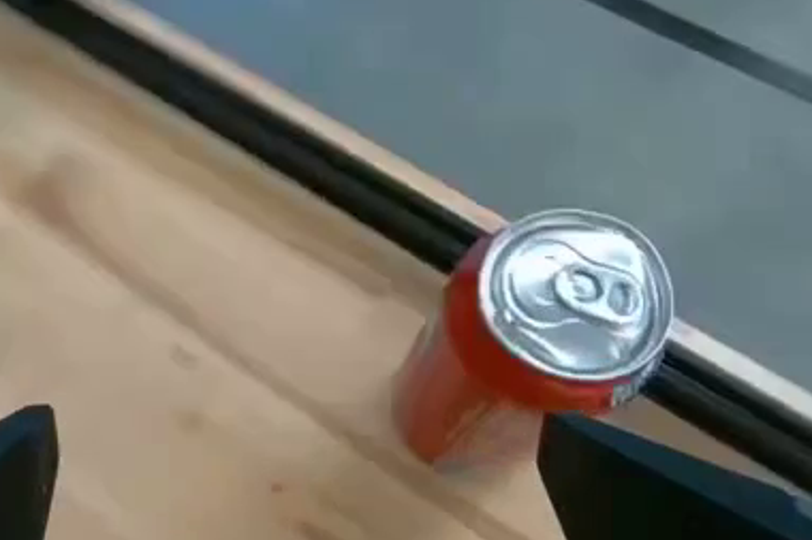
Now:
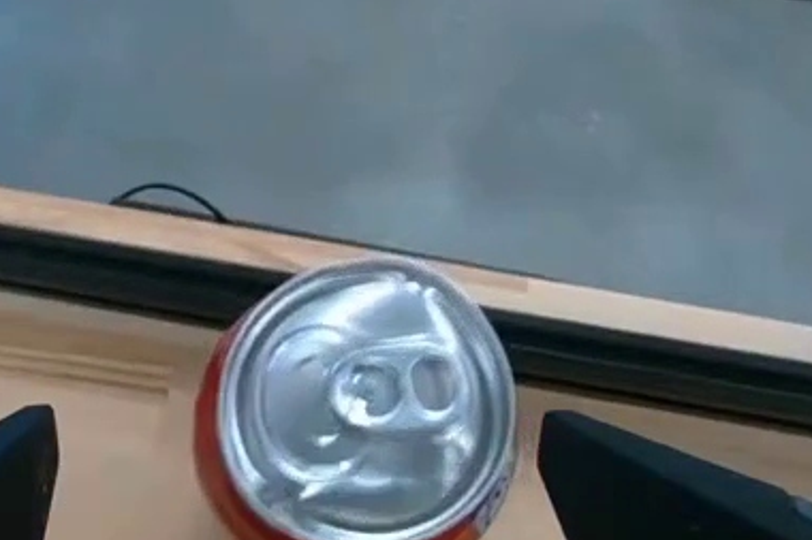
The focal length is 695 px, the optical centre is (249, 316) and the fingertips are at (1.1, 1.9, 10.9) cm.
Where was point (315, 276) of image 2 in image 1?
[567, 214]
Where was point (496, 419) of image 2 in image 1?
[654, 333]
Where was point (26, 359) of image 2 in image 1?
[295, 236]
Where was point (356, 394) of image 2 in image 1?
[573, 286]
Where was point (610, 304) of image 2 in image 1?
[742, 364]
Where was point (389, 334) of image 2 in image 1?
[603, 261]
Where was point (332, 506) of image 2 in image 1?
[538, 343]
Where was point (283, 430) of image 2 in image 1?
[521, 289]
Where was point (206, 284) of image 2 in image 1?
[443, 230]
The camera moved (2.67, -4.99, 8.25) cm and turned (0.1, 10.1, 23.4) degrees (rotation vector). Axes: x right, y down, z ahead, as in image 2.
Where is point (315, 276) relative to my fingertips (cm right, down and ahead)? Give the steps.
Match in image 1: (567, 214)
Lens distortion: small
With the camera's turn undone = (567, 214) rotated by (-0.1, -10.1, -23.4) degrees = (370, 133)
Parallax in y = 133 − 276 = -143 px
Pixels from centre = 133 − 316 = -183 px
Depth = (focal length × move down − pixels from centre × move ahead) ÷ parallax = (695 × (-4.99) − (-183) × 8.25) ÷ (-143) = (-3468.05 − (-1509.75)) ÷ (-143) = -1958.3 ÷ (-143) = 13.7 cm
Right of the camera = (x − centre x) × depth ÷ focal length = (315 − 249) × 13.7 ÷ 695 = 1.3 cm
Down from the camera = (y − centre y) × depth ÷ focal length = (276 − 316) × 13.7 ÷ 695 = -0.8 cm
Offset = (right, down, depth) − fingertips = (1.3, -0.8, 13.7) − (1.1, 1.9, 10.9) = (0.2, -2.7, 2.8) cm
Would the fingertips close on that exact spot? no
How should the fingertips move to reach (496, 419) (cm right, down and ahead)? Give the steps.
Match in image 1: (654, 333)
Lens distortion: small
With the camera's turn undone = (654, 333) rotated by (-0.1, -10.1, -23.4) degrees = (483, 207)
Parallax in y = 207 − 419 = -212 px
Pixels from centre = 207 − 316 = -109 px
Depth = (focal length × move down − pixels from centre × move ahead) ÷ parallax = (695 × (-4.99) − (-109) × 8.25) ÷ (-212) = (-3468.05 − (-899.25)) ÷ (-212) = -2568.8 ÷ (-212) = 12.1 cm
Right of the camera = (x − centre x) × depth ÷ focal length = (496 − 249) × 12.1 ÷ 695 = 4.3 cm
Down from the camera = (y − centre y) × depth ÷ focal length = (419 − 316) × 12.1 ÷ 695 = 1.8 cm
Offset = (right, down, depth) − fingertips = (4.3, 1.8, 12.1) − (1.1, 1.9, 10.9) = (3.2, -0.1, 1.2) cm
Would the fingertips close on that exact spot? maybe
